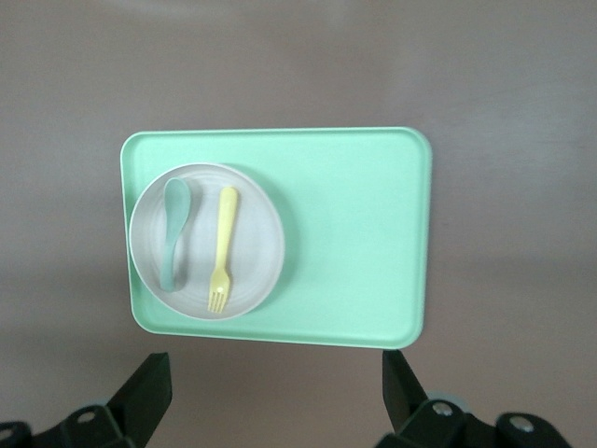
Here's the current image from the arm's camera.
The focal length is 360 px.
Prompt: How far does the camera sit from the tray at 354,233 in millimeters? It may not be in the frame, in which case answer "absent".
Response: approximately 437 mm

